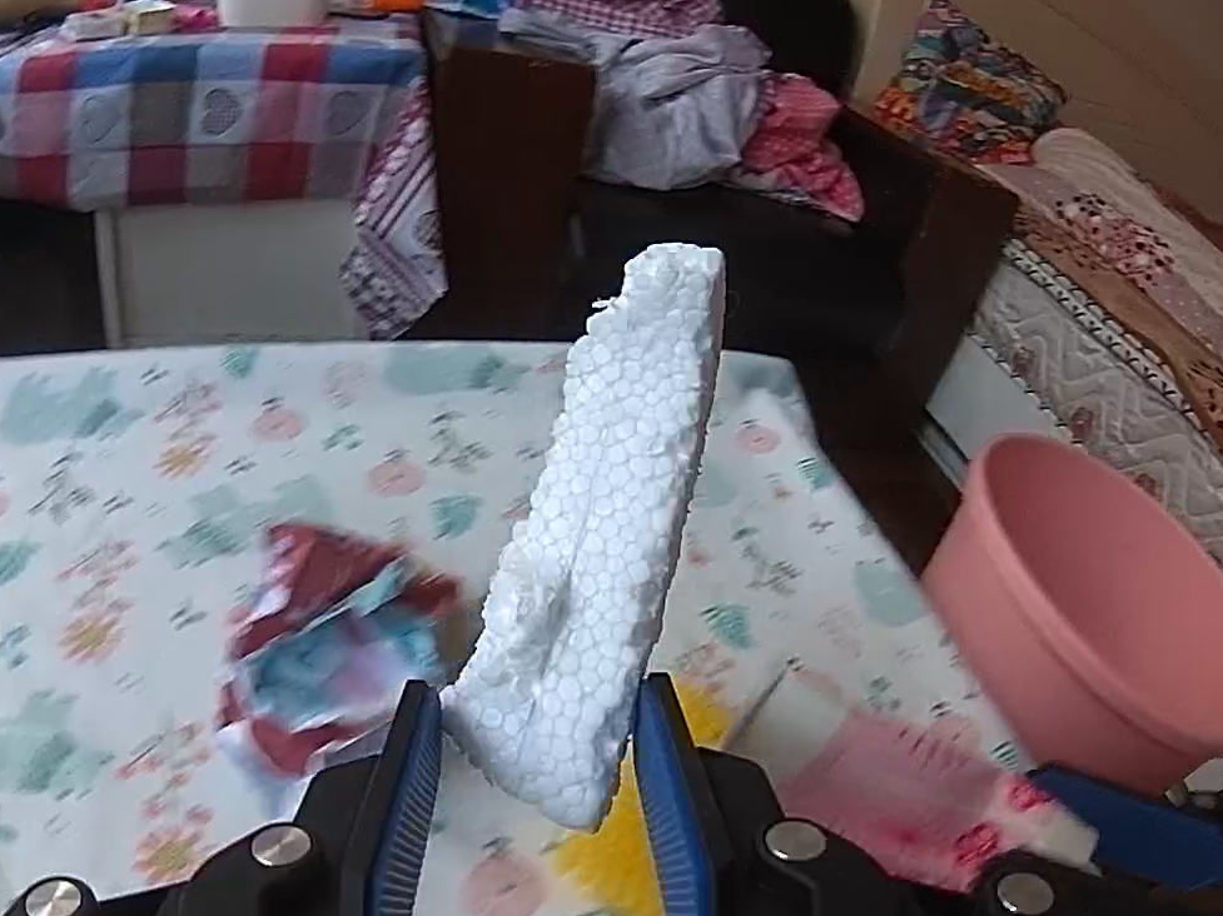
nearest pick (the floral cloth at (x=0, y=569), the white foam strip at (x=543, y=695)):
the white foam strip
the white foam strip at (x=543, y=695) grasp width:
2.5cm
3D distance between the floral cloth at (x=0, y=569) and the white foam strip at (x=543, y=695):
22.2cm
